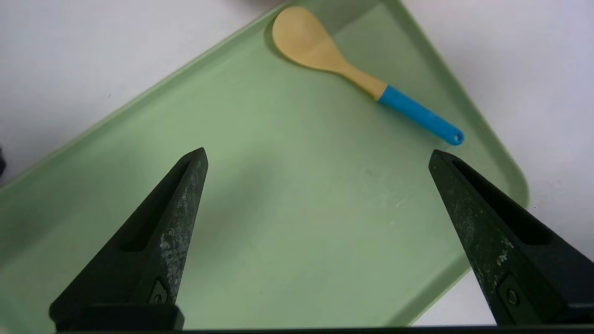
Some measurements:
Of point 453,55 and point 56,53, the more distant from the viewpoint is point 453,55.
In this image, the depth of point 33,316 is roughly 0.212 metres.
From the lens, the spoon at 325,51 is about 0.248 metres away.
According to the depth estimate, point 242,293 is 0.233 metres from the camera.
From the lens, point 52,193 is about 0.219 metres away.
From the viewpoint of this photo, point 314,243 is 0.243 metres away.
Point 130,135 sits 0.229 metres from the camera.
